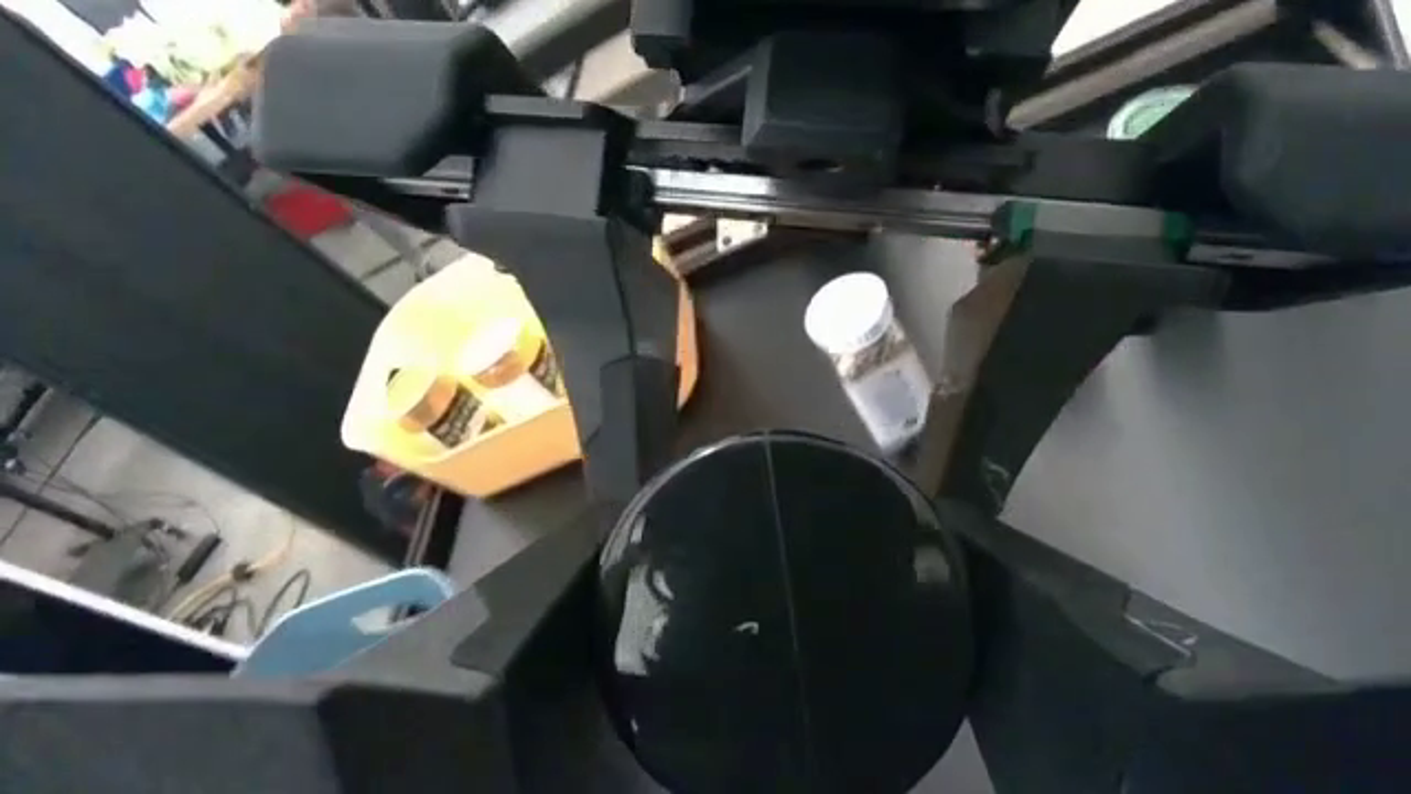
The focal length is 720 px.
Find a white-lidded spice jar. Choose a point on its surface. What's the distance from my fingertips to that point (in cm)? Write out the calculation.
Where the fingertips would meet: pixel (778, 529), depth: about 11.0 cm
White-lidded spice jar: pixel (854, 331), depth: about 36.9 cm
Ahead = object depth - fingertip depth = 36.9 - 11.0 = 25.9 cm
Right of the fingertips: about 6.3 cm
Down from the fingertips: about -5.6 cm
Distance = sqrt(ahead^2 + right^2 + down^2) = sqrt(25.9^2 + 6.3^2 + (-5.6)^2) = 27.2 cm
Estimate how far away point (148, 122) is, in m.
1.461
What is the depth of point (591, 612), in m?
0.083
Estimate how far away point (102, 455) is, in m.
4.031
